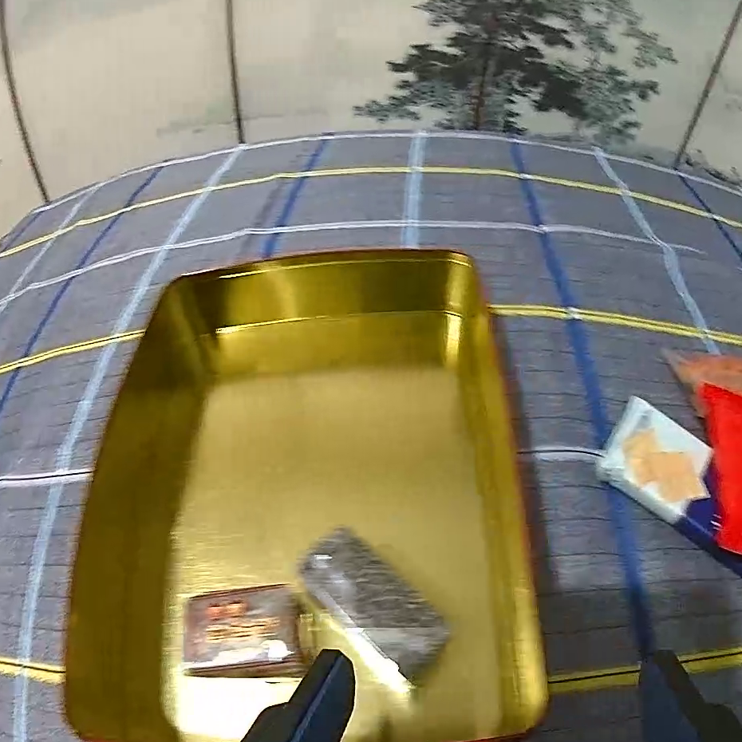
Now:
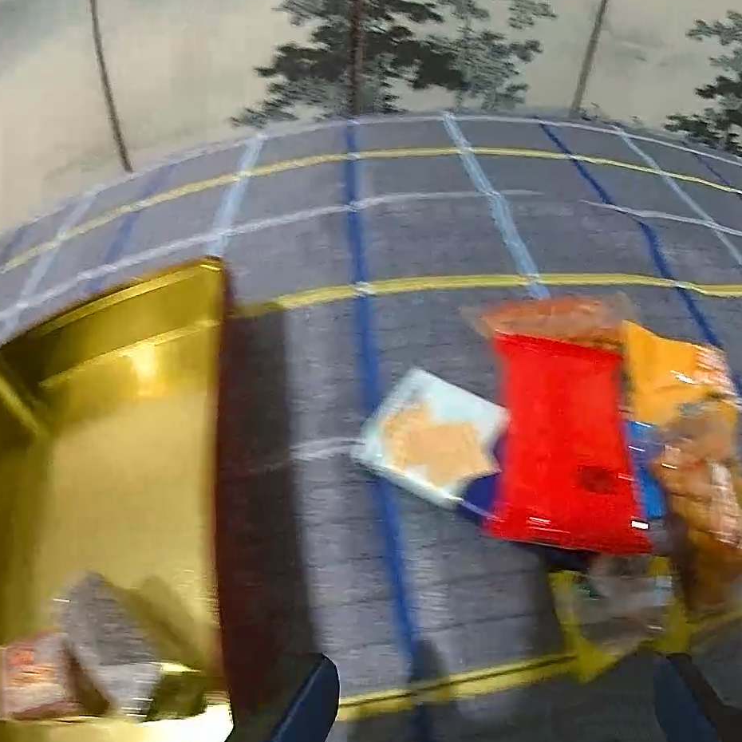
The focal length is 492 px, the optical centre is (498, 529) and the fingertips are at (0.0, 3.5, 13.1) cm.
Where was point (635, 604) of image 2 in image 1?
out of view
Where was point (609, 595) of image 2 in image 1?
out of view
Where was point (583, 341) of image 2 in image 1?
out of view
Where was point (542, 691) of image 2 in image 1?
[739, 675]
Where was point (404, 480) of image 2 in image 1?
[640, 493]
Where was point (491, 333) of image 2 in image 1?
[690, 378]
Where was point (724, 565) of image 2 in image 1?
out of view
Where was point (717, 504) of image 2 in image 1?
out of view
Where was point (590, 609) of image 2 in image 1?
out of view
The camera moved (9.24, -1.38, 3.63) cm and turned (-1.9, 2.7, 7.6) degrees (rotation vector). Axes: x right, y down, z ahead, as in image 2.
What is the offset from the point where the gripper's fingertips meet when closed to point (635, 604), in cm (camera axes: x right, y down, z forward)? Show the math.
Match in image 1: out of view, so can't triangulate
Depth by eye ~ 17.9 cm
Right of the camera ~ 5.2 cm
Down from the camera ~ 2.8 cm
From the fingertips = (right, down, depth) - fingertips = (5.2, 2.8, 17.9) - (0.0, 3.5, 13.1) = (5.2, -0.7, 4.8) cm
Between the fingers? no
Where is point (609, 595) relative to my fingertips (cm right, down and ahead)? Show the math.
Match in image 1: out of view, so can't triangulate
Depth by eye ~ 17.9 cm
Right of the camera = (x - centre x) * depth / focal length = (609 - 498) * 17.9 / 492 = 4.0 cm
Down from the camera = (y - centre y) * depth / focal length = (595 - 529) * 17.9 / 492 = 2.4 cm
From the fingertips = (right, down, depth) - fingertips = (4.0, 2.4, 17.9) - (0.0, 3.5, 13.1) = (4.0, -1.1, 4.8) cm
Between the fingers? no
